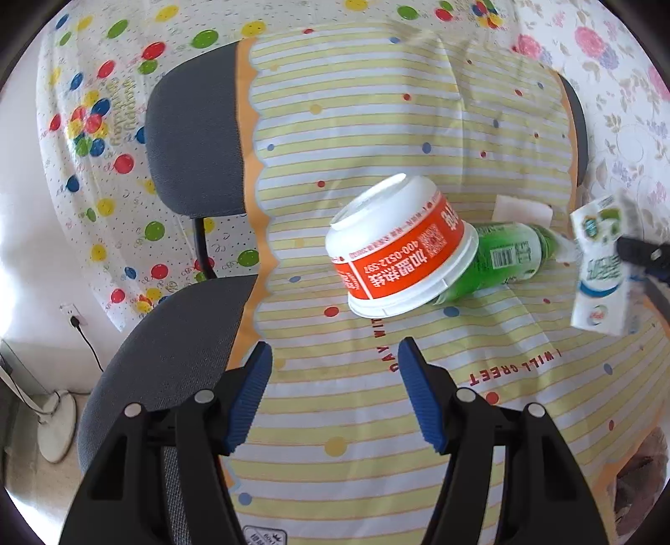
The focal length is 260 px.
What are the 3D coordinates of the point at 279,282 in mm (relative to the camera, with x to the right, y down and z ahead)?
(-70, 0, 326)

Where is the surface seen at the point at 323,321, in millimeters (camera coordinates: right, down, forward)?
(-11, 38, 253)

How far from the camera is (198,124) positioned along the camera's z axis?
0.269 m

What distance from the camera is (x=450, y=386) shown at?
0.265ft

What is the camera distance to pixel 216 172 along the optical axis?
29.9cm

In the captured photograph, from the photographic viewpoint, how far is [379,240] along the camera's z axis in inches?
7.27

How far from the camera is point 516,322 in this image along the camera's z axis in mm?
199

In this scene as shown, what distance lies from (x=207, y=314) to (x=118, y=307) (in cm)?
50.6

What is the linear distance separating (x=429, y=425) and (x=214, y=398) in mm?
72

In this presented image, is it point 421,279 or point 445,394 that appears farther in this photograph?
point 421,279

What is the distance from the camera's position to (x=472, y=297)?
24.0 cm

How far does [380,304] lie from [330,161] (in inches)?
7.36

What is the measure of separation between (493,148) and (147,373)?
1.731 feet

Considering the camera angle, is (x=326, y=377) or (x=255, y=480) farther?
(x=326, y=377)

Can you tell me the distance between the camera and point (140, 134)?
0.333 m

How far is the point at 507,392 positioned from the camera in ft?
0.467

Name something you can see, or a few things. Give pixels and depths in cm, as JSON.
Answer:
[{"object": "table cloth", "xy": [377, 419], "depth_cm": 15.9}, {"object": "upturned bowl", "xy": [398, 247], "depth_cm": 18.2}, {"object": "bottle", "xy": [498, 258], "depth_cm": 20.6}]

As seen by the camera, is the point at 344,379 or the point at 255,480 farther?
the point at 344,379
